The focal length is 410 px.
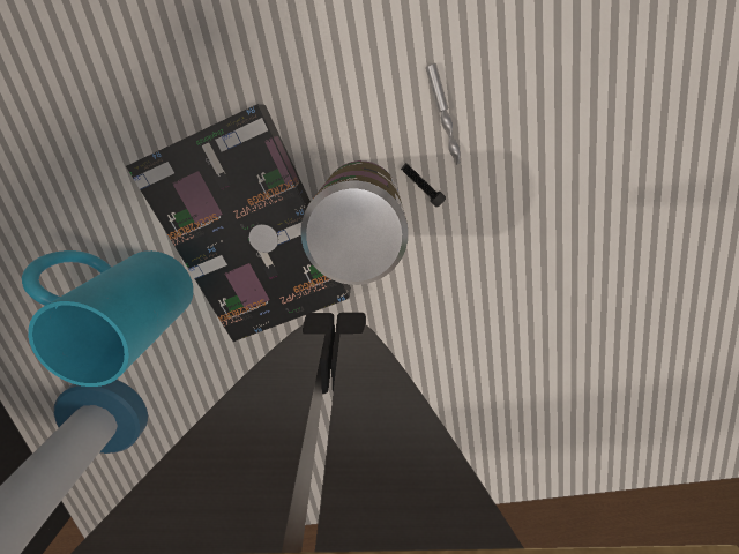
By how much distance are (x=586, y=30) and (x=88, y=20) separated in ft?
1.247

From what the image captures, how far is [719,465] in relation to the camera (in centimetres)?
46.6

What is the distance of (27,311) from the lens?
408 mm

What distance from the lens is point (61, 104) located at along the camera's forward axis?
1.106ft

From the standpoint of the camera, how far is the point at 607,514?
1443 millimetres

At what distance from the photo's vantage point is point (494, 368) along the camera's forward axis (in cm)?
42.4

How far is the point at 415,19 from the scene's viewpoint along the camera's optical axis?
31.1cm

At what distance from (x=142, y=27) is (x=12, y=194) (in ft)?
0.632

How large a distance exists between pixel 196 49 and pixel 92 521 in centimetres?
56.4

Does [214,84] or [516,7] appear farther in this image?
[214,84]

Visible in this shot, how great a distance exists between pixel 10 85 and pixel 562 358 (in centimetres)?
54.9

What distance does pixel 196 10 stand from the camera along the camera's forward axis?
0.311 meters

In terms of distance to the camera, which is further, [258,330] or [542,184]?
[258,330]

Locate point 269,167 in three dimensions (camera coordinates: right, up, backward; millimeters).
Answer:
(-80, 87, -328)

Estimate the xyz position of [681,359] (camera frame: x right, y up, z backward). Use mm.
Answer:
(317, -84, -416)

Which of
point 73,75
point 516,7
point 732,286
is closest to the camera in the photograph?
point 516,7

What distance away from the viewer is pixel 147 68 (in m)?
0.326
